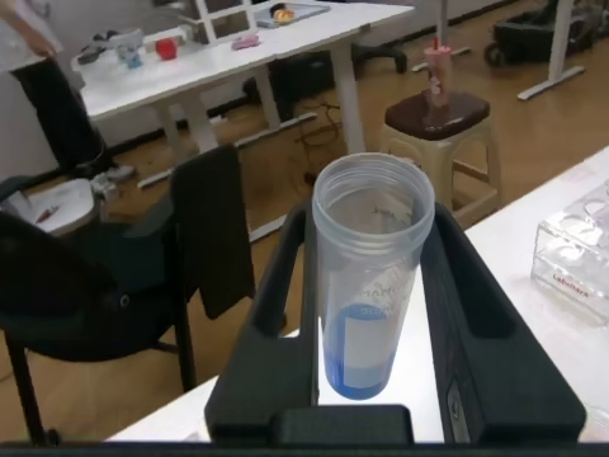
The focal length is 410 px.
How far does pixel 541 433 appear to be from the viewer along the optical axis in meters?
0.065

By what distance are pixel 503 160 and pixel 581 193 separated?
1480mm

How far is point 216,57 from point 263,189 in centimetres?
75.9

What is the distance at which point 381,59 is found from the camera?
10.803ft

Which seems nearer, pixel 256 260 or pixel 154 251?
pixel 154 251

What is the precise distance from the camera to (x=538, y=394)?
0.068 metres

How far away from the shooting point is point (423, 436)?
1.011 feet

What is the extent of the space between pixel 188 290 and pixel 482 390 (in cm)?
86.4

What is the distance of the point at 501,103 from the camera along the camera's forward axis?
2257 mm

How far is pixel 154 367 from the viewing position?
1353 mm

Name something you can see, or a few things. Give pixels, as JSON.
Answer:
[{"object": "blue tube", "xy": [369, 274]}]

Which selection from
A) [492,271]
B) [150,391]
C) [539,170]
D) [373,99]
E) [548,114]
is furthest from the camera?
[373,99]

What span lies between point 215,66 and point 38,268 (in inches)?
35.55

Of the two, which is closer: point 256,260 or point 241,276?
point 241,276

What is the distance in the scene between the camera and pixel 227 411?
0.238ft

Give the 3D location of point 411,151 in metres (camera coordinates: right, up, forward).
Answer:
(0.349, 0.249, 1.305)

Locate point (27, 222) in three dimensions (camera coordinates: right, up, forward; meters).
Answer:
(-0.413, 0.009, 0.637)

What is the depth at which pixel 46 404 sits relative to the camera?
133.0 cm
